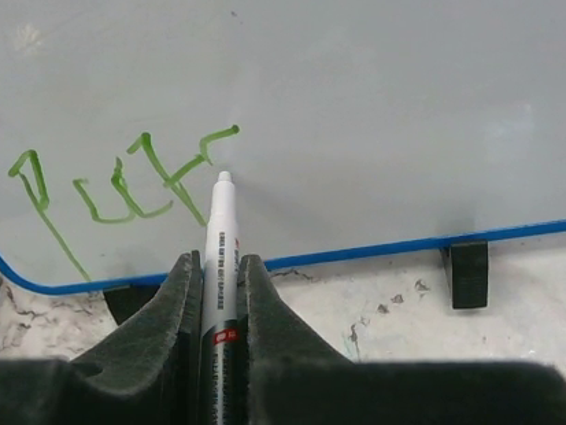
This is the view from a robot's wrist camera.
Of pixel (173,401) and pixel (111,159), the more remote from the camera is pixel (111,159).
For pixel (532,140) versus pixel (37,268), the deeper object is pixel (37,268).
Along the camera's viewing axis, pixel (303,292) is 23.9 centimetres out.
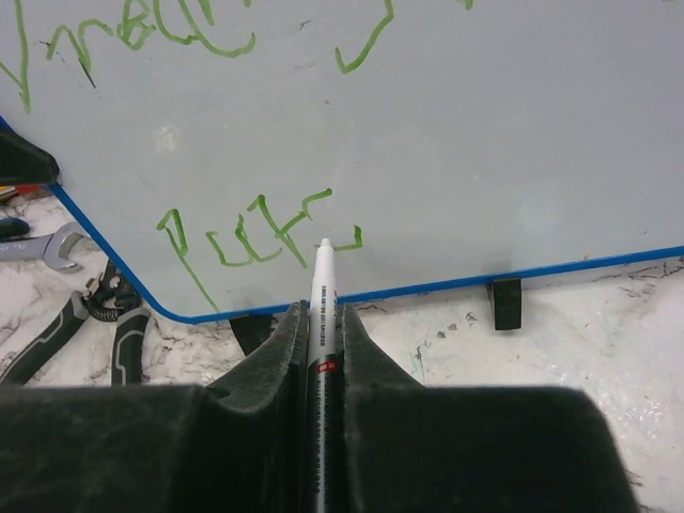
Of pixel (607,221) and pixel (668,124), the more remote from the camera is pixel (607,221).
For pixel (424,345) versus pixel (241,173), the deeper object is pixel (424,345).
Along the camera's viewing axis, pixel (572,98) is 14.8 centimetres out.
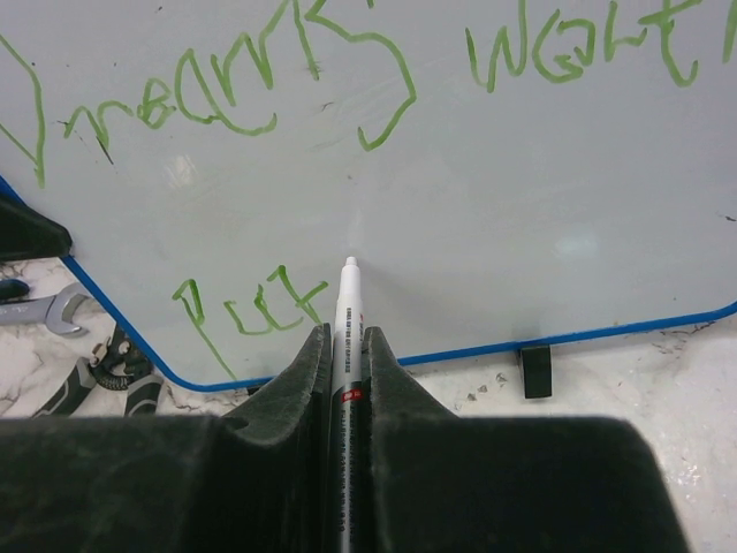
Of pixel (95,100) and pixel (715,527), the more remote from the camera is pixel (715,527).
For pixel (250,158) versus pixel (412,279), the deeper object is pixel (412,279).
Along the camera's viewing axis, pixel (336,228) is 18.4 centimetres out.
